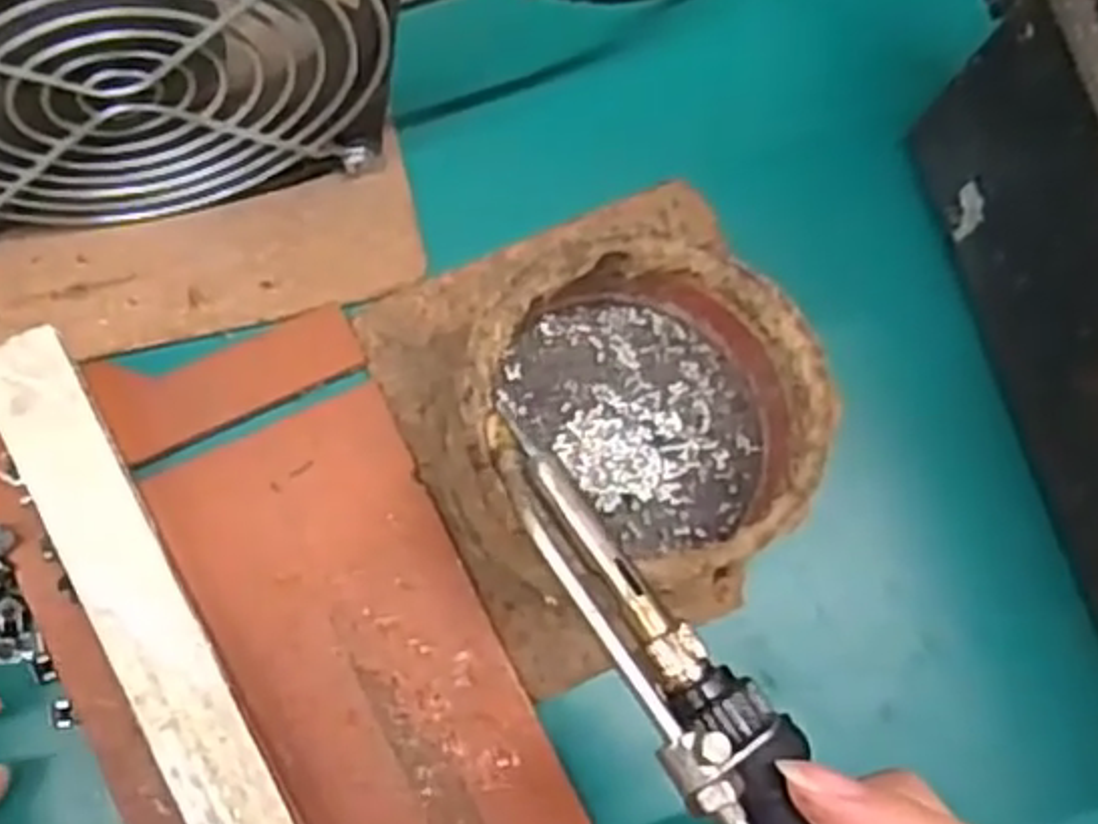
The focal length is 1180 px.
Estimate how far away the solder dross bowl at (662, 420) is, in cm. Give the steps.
Edges: (529, 237), (719, 620)
True size ≈ 10.2 cm
Size in the image = √((719 − 529)² + (620 − 237)²) = 428 px
Depth = focal length × true size ÷ size in the image = 1180 × 10.2 ÷ 428 = 28.1 cm
